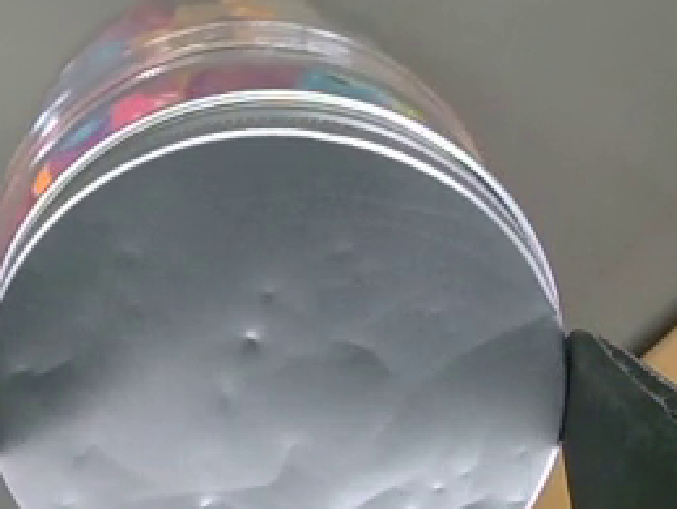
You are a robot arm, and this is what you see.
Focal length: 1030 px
What's the depth to the spot at (215,105)?
1. 6.5 centimeters
2. 13.1 centimeters
Answer: 2
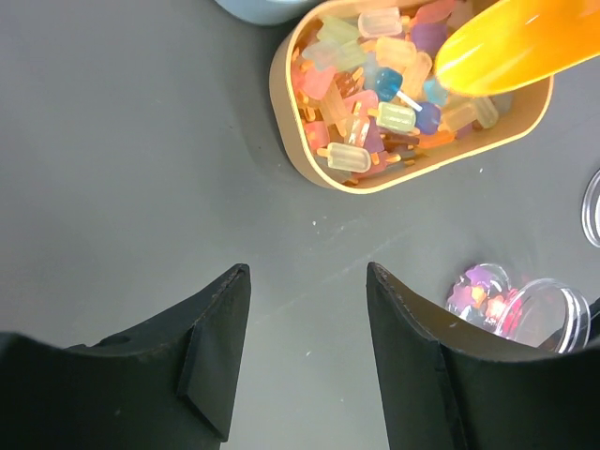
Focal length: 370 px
What's the depth to the spot at (49,136)?
1. 18.4 centimeters
2. 9.1 centimeters
3. 36.8 centimeters
Answer: 1
